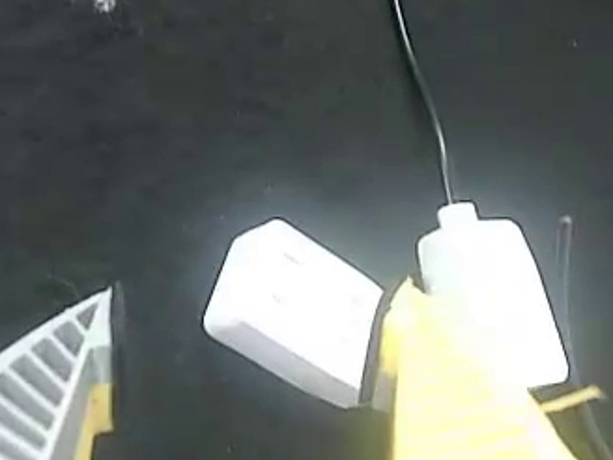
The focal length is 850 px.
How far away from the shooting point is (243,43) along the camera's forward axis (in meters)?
0.24

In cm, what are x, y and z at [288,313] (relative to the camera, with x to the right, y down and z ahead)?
(-0.4, 1.9, 20.0)

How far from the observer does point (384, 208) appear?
251 millimetres

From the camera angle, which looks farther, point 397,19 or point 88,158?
point 397,19

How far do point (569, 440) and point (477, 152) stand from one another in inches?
3.53

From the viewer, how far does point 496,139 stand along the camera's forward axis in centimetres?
28.6

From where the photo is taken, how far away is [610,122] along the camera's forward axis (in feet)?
1.05

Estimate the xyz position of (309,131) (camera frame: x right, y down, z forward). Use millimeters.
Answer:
(1, -28, 246)

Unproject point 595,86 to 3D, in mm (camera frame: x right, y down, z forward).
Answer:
(104, -52, 323)

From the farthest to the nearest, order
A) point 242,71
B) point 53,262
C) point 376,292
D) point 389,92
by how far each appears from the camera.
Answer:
1. point 389,92
2. point 242,71
3. point 376,292
4. point 53,262

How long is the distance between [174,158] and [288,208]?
0.04 metres

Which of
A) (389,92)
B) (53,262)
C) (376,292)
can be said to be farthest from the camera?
(389,92)

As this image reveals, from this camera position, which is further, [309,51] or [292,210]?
[309,51]

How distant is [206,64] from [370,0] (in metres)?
0.07

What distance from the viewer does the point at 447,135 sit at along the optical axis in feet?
0.90

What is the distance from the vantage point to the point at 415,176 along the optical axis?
26.1 cm

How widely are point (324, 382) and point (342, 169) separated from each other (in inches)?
2.65

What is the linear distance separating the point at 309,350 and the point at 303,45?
100mm

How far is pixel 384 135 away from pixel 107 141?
89 mm

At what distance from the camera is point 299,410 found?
0.710 ft

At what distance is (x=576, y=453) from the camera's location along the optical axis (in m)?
0.25

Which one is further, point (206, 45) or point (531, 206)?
point (531, 206)

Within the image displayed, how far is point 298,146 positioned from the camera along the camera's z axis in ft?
0.79
